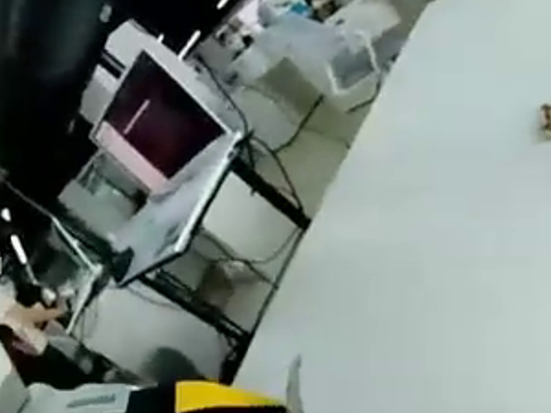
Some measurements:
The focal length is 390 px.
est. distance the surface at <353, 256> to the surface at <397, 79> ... 0.426m
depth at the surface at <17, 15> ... 0.491m
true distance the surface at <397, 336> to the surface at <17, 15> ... 0.721m
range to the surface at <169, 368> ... 1.472m
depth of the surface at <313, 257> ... 0.473m
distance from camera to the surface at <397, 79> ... 0.679m
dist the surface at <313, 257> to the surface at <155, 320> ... 1.334m
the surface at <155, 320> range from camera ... 1.597m
